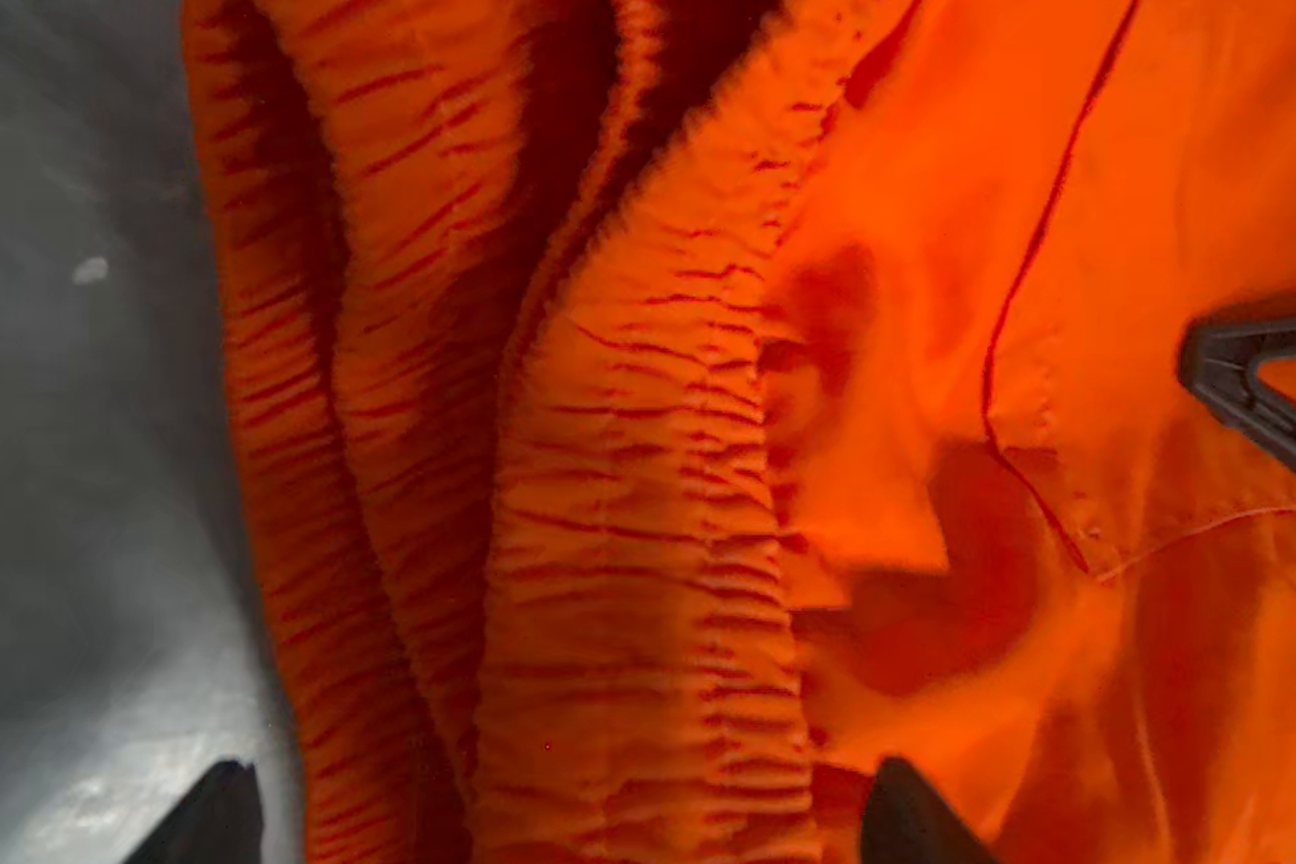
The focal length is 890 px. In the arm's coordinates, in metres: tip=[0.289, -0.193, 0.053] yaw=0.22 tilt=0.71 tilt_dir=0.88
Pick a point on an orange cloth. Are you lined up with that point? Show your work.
Orange cloth: at (756, 133)
Going straight down, the gripper lands at: (561, 817)
Error right in the image ≈ 0.017 m
Error up in the image ≈ 0.067 m
Image right, in the arm's axes = (cos(yaw), sin(yaw)) = (cos(0.22), sin(0.22)) = (0.976, 0.218)
Image up, in the arm's axes = (-sin(yaw), cos(yaw)) = (-0.218, 0.976)
Move = error right × image right + error up × image up = 0.017 × (0.976, 0.218) + 0.067 × (-0.218, 0.976) = (0.002, 0.069) m
New position = tip + move = (0.289, -0.193) + (0.002, 0.069) = (0.291, -0.124) m
Length of the move = √(0.002² + 0.069²) = 0.069 m
Lined up (within 0.02 m)? 0.069 ≥ 0.02, so no
